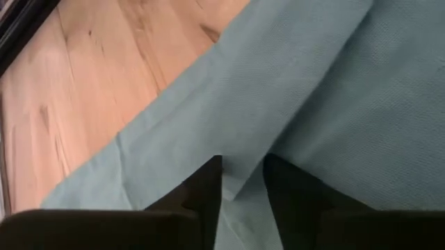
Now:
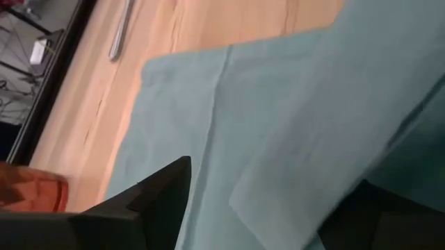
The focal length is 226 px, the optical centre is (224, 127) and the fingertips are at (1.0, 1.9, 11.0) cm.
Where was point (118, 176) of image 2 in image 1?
out of view
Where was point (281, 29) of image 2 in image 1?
[155, 90]
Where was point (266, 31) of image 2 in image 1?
[144, 98]
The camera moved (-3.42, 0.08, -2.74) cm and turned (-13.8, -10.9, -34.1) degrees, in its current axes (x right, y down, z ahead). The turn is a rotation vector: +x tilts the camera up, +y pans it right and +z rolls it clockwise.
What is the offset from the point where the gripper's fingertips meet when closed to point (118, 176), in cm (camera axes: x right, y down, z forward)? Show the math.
Match in image 1: out of view, so can't triangulate
Depth by eye ≈ 23.0 cm
Right of the camera = (x - centre x) * depth / focal length = (118 - 224) * 23.0 / 226 = -10.8 cm
Down from the camera = (y - centre y) * depth / focal length = (176 - 127) * 23.0 / 226 = 5.0 cm
From the fingertips = (right, down, depth) - fingertips = (-10.8, 5.0, 23.0) - (1.0, 1.9, 11.0) = (-11.8, 3.1, 12.0) cm
If I closed now, would that point be between the fingertips? no
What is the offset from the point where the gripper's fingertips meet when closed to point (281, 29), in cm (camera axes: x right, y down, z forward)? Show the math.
Match in image 1: (155, 90)
Lens distortion: small
With the camera's turn undone = (155, 90) rotated by (13.8, 10.9, 34.1) degrees = (244, 13)
Parallax in x = 244 - 281 = -37 px
Pixels from centre = 244 - 224 = 20 px
Depth = (focal length * move right - pixels from centre * move ahead) / parallax = (226 * (-3.42) - 20 * (-2.74)) / (-37) = (-772.92 - (-54.8)) / (-37) = -718.12 / (-37) = 19.4 cm
Right of the camera = (x - centre x) * depth / focal length = (281 - 224) * 19.4 / 226 = 4.9 cm
Down from the camera = (y - centre y) * depth / focal length = (29 - 127) * 19.4 / 226 = -8.4 cm
From the fingertips = (right, down, depth) - fingertips = (4.9, -8.4, 19.4) - (1.0, 1.9, 11.0) = (3.9, -10.3, 8.4) cm
If I closed now, would that point be between the fingertips? no
